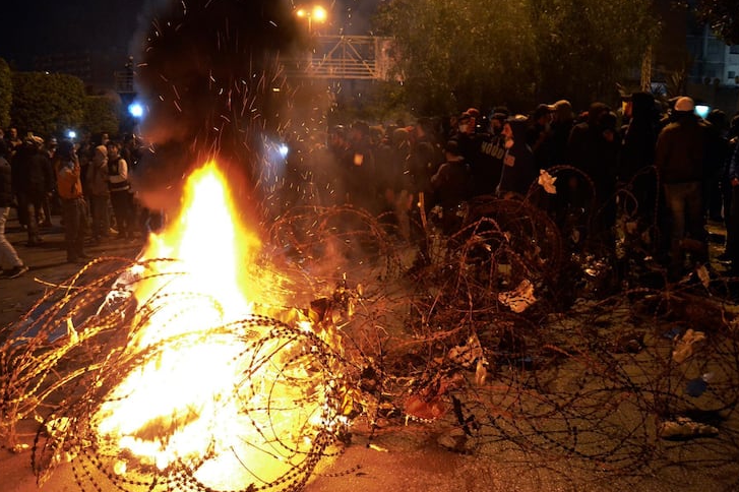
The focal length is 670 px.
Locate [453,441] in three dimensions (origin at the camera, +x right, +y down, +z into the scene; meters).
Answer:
(0.57, 1.32, 4.54)

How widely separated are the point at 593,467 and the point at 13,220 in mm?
18238

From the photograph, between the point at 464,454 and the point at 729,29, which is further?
the point at 729,29

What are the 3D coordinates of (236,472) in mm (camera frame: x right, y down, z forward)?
(-854, 1450, 4292)

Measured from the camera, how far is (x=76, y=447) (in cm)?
448

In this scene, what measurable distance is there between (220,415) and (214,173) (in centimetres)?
491

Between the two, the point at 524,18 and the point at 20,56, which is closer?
the point at 524,18

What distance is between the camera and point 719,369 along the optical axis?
18.8ft

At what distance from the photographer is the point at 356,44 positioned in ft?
89.5

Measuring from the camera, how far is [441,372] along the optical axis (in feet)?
17.2

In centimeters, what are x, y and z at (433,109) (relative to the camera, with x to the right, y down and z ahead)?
(207, -442, 2181)

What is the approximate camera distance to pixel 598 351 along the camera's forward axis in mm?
6424

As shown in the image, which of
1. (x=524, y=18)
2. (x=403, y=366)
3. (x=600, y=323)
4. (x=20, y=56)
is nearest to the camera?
(x=403, y=366)

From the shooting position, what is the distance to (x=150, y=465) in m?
4.39

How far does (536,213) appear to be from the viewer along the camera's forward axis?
6402 mm

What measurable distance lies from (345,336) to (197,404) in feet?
4.70

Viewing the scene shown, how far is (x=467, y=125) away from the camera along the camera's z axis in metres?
10.7

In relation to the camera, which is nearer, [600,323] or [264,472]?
[264,472]

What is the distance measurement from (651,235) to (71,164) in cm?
936

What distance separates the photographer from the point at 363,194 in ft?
41.7

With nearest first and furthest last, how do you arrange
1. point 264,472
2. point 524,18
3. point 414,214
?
point 264,472 → point 414,214 → point 524,18

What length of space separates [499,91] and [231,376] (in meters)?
16.6

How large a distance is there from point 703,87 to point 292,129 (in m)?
37.1
